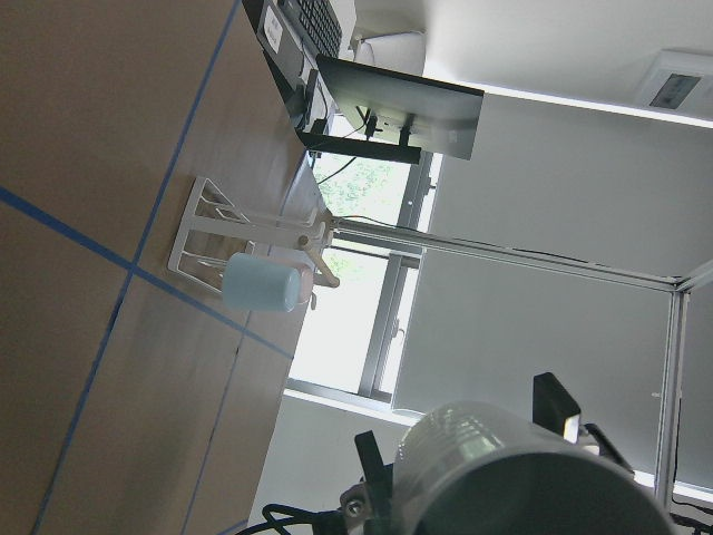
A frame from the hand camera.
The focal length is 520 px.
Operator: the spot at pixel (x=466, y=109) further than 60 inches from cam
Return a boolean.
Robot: False
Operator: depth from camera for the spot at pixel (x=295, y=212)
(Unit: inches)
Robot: 44.5 inches.
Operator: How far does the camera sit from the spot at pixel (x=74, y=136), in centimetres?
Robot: Estimated at 47.0 centimetres.
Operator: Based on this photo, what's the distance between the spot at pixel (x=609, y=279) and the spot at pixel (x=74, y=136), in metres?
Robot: Around 1.247 metres.
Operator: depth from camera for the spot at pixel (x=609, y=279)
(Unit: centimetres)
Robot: I'd say 131.9 centimetres.
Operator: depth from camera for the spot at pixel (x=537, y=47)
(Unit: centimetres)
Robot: It's 237.1 centimetres away.
